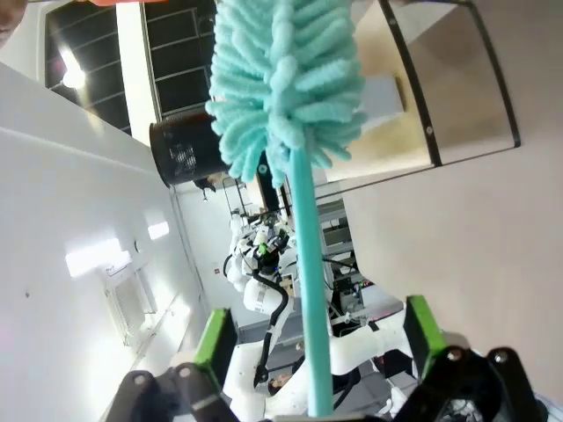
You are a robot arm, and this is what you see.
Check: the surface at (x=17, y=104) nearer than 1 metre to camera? no
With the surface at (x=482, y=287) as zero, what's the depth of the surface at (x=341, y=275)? By about 2.34 metres.
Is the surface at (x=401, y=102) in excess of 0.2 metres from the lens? yes
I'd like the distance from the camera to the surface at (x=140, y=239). Depth: 4.10 metres.
